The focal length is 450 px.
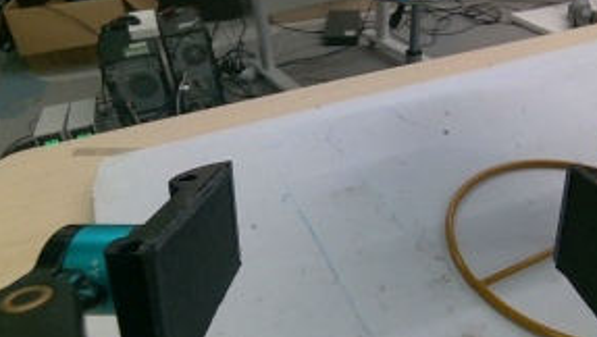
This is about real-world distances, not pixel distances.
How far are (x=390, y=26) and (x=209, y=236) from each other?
2352 mm

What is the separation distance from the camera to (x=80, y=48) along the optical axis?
2342mm

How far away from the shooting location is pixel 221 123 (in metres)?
0.444

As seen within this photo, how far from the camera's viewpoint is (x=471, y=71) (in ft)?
1.512

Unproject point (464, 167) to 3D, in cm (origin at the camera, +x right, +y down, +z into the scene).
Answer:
(12.6, -0.1, 32.7)

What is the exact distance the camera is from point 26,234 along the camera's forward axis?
35.0cm

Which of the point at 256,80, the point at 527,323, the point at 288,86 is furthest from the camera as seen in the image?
the point at 256,80

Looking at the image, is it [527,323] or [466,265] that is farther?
[466,265]

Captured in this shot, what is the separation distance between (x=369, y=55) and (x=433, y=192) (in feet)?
6.246

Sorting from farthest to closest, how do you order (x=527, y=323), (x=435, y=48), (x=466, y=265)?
(x=435, y=48), (x=466, y=265), (x=527, y=323)

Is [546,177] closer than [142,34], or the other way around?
[546,177]

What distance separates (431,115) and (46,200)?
326 mm

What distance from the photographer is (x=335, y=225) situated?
29.3 centimetres

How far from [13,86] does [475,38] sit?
2.239m

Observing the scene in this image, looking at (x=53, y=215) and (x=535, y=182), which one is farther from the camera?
(x=53, y=215)

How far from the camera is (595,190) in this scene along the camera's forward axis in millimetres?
82

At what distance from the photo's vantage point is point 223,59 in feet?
6.756

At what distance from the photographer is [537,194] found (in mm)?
293

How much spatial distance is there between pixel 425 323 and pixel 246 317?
94 millimetres

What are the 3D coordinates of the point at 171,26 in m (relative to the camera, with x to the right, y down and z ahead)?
(-0.441, -0.504, 1.648)

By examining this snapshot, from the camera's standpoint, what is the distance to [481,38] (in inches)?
87.93

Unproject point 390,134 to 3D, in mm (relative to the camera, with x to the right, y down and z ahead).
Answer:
(78, -29, 376)

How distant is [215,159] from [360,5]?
8.031 feet
